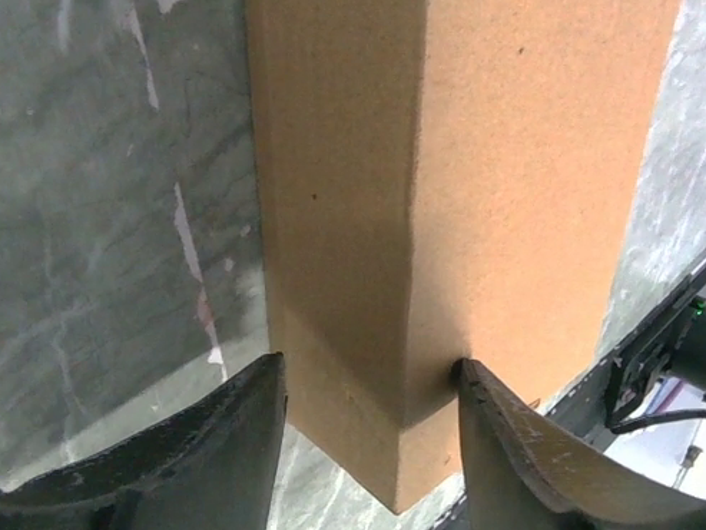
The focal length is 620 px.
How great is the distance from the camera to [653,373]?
0.443 m

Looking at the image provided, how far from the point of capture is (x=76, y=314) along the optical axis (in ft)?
0.424

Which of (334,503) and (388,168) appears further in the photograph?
(334,503)

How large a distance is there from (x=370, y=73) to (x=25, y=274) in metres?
0.074

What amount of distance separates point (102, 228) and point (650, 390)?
438 mm

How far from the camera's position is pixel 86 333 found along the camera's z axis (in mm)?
132

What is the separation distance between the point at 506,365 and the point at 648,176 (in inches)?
8.33

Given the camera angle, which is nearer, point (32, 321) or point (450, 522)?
point (32, 321)

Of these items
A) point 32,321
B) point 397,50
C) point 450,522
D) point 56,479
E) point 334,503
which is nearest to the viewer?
point 56,479

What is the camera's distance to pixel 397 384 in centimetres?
13.1

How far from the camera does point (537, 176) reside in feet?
0.432

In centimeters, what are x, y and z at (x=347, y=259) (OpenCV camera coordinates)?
(-0.1, -0.1, 12.8)

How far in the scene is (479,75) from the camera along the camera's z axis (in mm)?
107

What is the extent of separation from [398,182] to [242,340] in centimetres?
7.4

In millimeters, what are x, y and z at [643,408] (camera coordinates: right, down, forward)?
(241, 119, 489)

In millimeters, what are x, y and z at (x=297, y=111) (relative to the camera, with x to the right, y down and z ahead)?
(-11, -30, 125)

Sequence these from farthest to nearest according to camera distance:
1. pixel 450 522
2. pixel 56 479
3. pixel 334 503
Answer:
1. pixel 450 522
2. pixel 334 503
3. pixel 56 479

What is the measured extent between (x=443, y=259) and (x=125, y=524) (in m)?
0.076

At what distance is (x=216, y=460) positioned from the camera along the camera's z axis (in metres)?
0.092

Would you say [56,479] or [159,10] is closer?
[56,479]

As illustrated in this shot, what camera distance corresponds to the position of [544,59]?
0.117m

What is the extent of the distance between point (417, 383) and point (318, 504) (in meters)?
0.111

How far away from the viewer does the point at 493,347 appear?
14.9 cm
